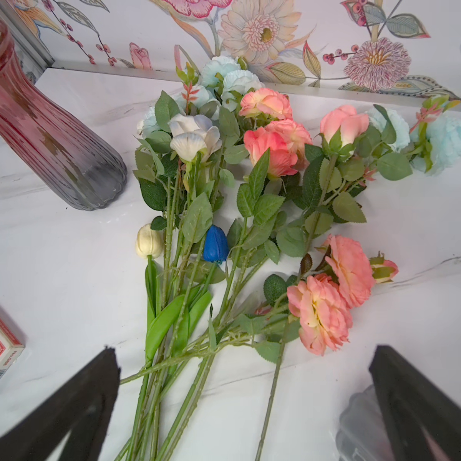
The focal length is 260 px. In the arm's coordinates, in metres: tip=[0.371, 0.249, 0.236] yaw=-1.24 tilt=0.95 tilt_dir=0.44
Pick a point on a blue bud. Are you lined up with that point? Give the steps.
Blue bud: at (217, 245)
Going straight down, the gripper lands at: (273, 365)
Error right in the picture ≈ -0.063 m
Error up in the picture ≈ 0.123 m
Picture right, in the arm's axes = (cos(yaw), sin(yaw)) = (cos(-1.24), sin(-1.24)) = (0.325, -0.946)
Picture up, in the arm's axes = (-sin(yaw), cos(yaw)) = (0.946, 0.325)
Move = error right × picture right + error up × picture up = -0.063 × (0.325, -0.946) + 0.123 × (0.946, 0.325) = (0.096, 0.100) m
Goal = tip + move = (0.371, 0.249) + (0.096, 0.100) = (0.467, 0.349) m
Distance to move = √(0.096² + 0.100²) = 0.139 m
Lined up (within 0.02 m)? 0.139 ≥ 0.02, so no
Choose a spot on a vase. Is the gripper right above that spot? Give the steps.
Vase: at (84, 171)
Going straight down, the gripper lands at: (273, 365)
Error right in the picture ≈ -0.246 m
Error up in the picture ≈ 0.216 m
Picture right, in the arm's axes = (cos(yaw), sin(yaw)) = (cos(-1.24), sin(-1.24)) = (0.325, -0.946)
Picture up, in the arm's axes = (-sin(yaw), cos(yaw)) = (0.946, 0.325)
Move = error right × picture right + error up × picture up = -0.246 × (0.325, -0.946) + 0.216 × (0.946, 0.325) = (0.124, 0.303) m
Goal = tip + move = (0.371, 0.249) + (0.124, 0.303) = (0.495, 0.552) m
Distance to move = √(0.124² + 0.303²) = 0.327 m
Lined up (within 0.02 m)? 0.327 ≥ 0.02, so no
